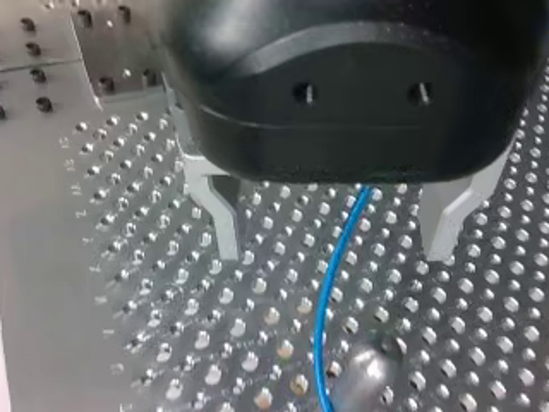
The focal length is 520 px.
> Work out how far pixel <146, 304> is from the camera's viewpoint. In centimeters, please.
29 centimeters
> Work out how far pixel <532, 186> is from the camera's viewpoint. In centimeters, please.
37 centimeters
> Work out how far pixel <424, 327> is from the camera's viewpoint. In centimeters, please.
29 centimeters
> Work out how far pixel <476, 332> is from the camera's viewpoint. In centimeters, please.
30 centimeters
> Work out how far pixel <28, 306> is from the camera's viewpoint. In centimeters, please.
28 centimeters
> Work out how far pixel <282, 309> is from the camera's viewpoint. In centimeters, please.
29 centimeters
